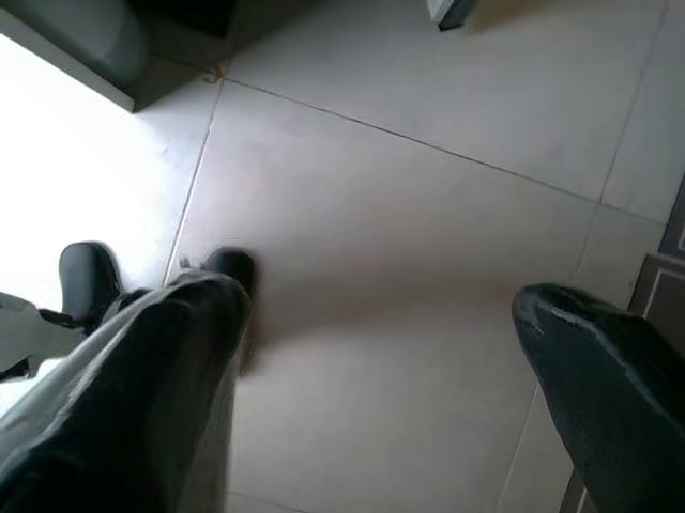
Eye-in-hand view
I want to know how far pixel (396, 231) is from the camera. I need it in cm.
63.5 cm

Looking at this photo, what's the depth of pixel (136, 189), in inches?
23.7 in

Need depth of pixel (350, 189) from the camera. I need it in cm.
62.3 cm

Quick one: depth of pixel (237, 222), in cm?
61.6 cm

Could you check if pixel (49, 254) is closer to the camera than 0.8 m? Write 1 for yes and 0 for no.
1

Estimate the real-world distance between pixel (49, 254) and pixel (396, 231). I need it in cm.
48.8 cm

